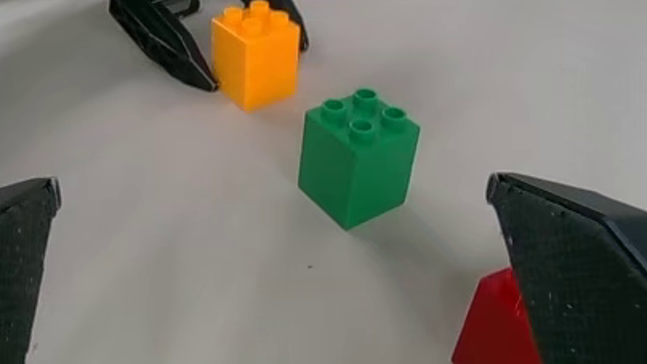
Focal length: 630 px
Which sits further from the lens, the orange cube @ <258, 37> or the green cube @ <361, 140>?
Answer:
The orange cube.
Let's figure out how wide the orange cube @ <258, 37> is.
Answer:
~4.2 cm.
